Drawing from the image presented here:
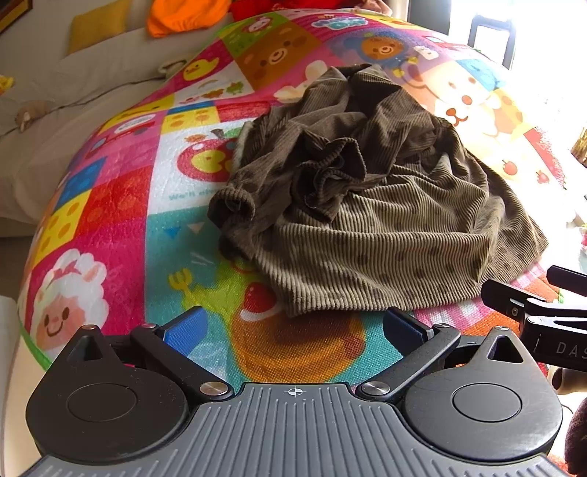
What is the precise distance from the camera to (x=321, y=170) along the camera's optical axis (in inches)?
9.20

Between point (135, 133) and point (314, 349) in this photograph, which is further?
point (135, 133)

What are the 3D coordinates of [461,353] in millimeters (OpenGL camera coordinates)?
(61, -40, -82)

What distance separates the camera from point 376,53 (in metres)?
0.443

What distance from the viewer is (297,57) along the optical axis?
0.524 meters

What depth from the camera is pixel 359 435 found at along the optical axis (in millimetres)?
46

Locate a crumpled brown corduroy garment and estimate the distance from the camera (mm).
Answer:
(370,205), 242 mm

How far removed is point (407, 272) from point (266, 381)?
139 mm

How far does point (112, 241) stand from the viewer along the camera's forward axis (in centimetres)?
22.3

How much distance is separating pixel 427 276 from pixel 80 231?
0.347 m

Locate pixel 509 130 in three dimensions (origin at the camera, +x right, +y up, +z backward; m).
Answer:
(0.377, 0.202, -0.344)

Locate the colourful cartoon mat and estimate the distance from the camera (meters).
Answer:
(121, 205), 0.258 meters

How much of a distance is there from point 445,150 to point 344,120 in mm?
155

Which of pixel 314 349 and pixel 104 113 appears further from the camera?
pixel 104 113

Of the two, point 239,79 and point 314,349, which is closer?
point 314,349

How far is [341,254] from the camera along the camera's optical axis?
0.695ft

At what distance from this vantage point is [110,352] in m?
0.069

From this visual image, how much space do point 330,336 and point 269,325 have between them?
0.043 meters

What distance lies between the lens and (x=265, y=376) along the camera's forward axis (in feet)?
0.523
